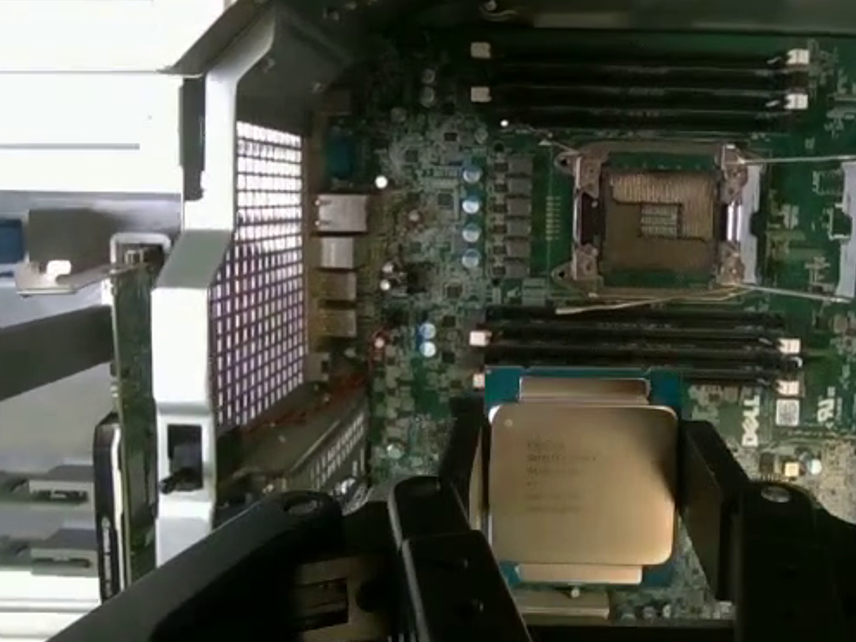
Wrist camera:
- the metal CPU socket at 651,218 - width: 8.0 cm
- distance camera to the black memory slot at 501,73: 32.9 cm
